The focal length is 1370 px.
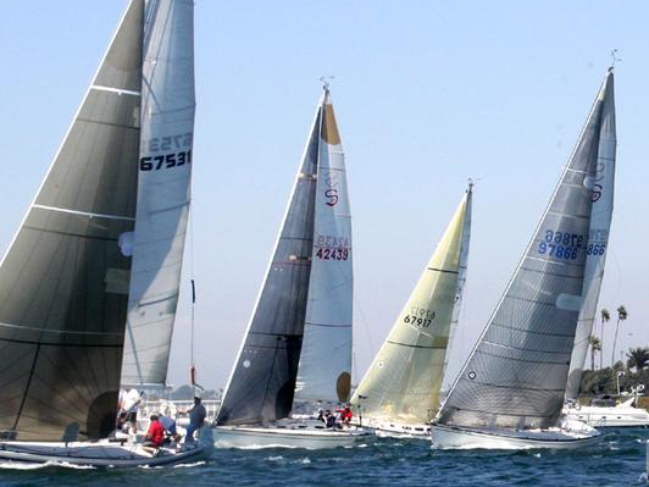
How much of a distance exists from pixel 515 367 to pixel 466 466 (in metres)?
7.28

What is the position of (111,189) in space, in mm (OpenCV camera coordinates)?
(-4951, -1247, 32605)

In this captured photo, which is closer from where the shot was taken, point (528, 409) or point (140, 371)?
point (140, 371)

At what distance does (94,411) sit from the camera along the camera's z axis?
111ft

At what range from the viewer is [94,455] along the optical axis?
108ft

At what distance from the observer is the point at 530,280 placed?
147 ft

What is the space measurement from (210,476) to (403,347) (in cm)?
2607

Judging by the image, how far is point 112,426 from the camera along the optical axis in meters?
34.3

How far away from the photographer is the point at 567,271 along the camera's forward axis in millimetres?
45009

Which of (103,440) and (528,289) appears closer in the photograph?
(103,440)

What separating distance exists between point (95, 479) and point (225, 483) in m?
2.86

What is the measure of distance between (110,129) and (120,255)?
2.96 meters

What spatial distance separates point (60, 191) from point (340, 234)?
19.6 m

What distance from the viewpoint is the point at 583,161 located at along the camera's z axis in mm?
45211

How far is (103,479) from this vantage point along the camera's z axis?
100 ft

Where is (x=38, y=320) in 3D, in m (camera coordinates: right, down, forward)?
(-6.60, 1.79, 32.38)

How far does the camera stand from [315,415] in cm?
5172

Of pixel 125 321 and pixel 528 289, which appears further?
pixel 528 289

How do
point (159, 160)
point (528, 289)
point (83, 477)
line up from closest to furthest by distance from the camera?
1. point (83, 477)
2. point (159, 160)
3. point (528, 289)

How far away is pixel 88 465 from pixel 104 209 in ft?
19.7

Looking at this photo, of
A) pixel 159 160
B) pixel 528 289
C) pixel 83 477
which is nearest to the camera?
pixel 83 477

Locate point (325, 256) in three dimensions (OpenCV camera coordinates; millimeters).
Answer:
(28, 494, 50428)

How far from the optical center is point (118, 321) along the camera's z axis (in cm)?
3347
